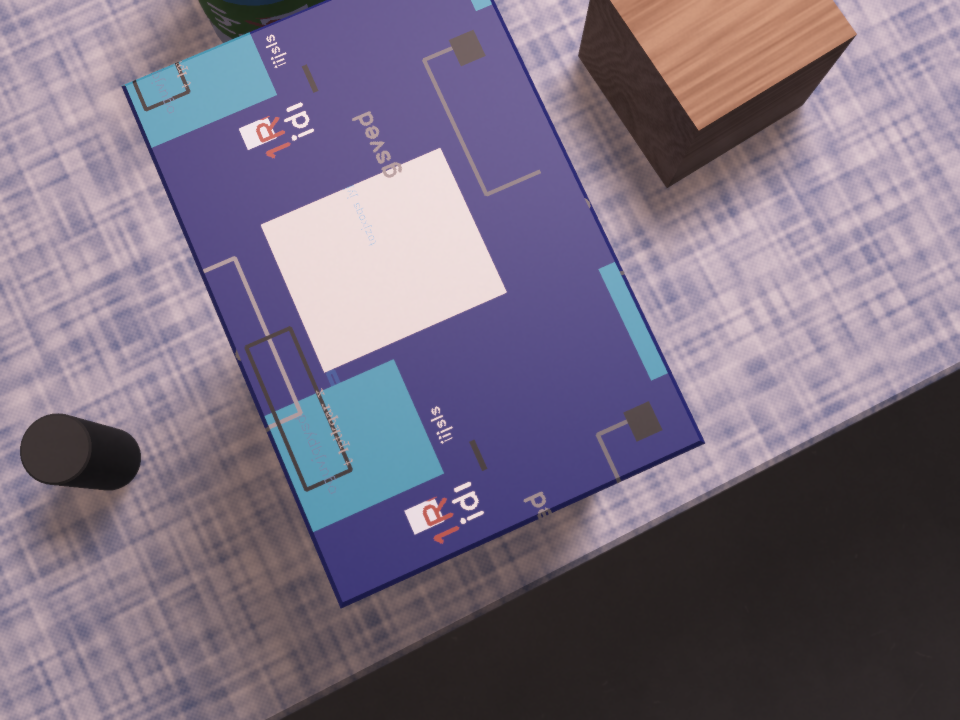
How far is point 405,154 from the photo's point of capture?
18.3cm

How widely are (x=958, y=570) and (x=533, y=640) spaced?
0.398 m

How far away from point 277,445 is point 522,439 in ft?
0.127

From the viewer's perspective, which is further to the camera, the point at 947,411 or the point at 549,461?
the point at 947,411

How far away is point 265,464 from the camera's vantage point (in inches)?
13.12

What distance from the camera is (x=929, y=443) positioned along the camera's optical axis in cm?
105.0

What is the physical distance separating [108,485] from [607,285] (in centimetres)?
19.4

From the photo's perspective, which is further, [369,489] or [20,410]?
[20,410]

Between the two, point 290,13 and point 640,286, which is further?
point 640,286

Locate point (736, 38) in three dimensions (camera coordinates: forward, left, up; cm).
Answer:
(29.9, -6.9, 8.6)

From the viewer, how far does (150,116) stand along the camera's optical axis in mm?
184

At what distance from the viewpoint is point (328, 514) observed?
0.573 ft

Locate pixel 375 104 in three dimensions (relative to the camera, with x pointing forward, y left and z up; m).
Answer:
(0.185, 0.017, 0.042)

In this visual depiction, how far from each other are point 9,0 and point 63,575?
18.1 centimetres

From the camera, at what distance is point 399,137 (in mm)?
184

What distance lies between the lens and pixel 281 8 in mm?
313

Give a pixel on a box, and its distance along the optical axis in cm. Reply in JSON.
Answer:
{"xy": [408, 279], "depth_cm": 18.0}

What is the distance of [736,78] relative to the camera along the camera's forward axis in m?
0.298
